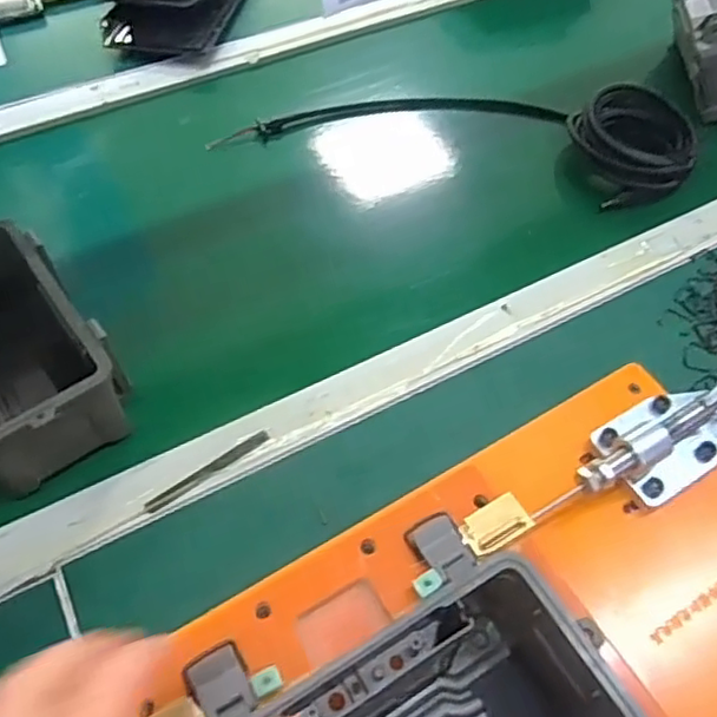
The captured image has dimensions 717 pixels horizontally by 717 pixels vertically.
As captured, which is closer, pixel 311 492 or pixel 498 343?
pixel 311 492

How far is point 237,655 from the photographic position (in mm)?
317

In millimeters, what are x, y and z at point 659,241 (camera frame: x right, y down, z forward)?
(257, -100, 598)

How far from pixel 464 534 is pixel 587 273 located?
30.1 centimetres

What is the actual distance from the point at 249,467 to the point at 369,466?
7.9 centimetres

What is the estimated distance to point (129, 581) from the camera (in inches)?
17.08

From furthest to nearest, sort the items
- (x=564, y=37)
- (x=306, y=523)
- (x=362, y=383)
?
(x=564, y=37)
(x=362, y=383)
(x=306, y=523)

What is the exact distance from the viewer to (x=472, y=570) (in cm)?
33.4

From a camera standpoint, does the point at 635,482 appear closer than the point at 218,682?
No

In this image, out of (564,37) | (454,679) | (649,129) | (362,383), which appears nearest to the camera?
(454,679)

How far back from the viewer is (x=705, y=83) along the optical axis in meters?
0.653

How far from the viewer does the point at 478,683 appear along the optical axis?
0.375 m

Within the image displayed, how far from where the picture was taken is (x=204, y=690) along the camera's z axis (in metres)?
0.305

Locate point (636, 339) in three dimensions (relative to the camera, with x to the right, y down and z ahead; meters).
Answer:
(0.213, -0.015, 0.543)

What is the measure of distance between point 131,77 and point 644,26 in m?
0.673

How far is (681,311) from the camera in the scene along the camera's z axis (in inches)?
21.77

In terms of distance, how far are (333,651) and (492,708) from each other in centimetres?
10.5

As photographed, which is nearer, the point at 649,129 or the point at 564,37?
the point at 649,129

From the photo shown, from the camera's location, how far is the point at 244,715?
30.4 centimetres

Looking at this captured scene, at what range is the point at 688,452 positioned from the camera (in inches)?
15.48

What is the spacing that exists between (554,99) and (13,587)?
928mm

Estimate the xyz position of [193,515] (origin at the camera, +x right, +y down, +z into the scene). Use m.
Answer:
(-0.103, 0.099, 0.460)
